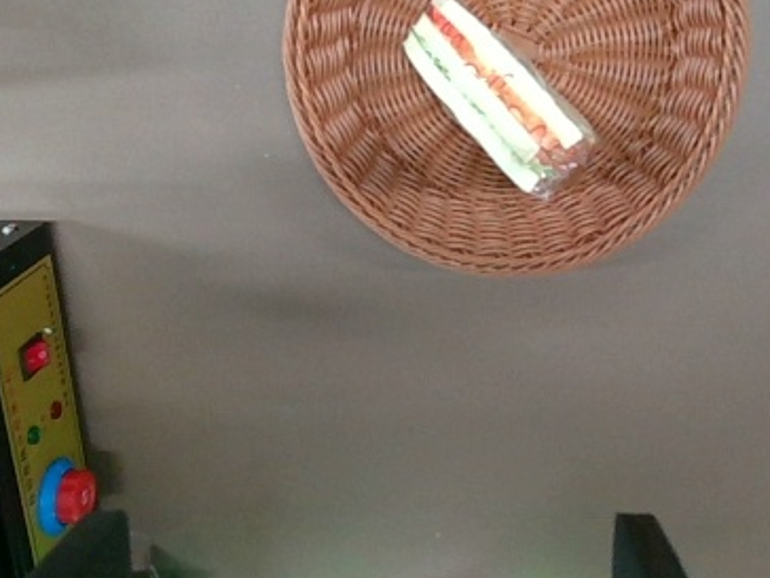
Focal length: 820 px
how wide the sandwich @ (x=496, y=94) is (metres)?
0.054 metres

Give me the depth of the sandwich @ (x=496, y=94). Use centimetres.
48.1 centimetres

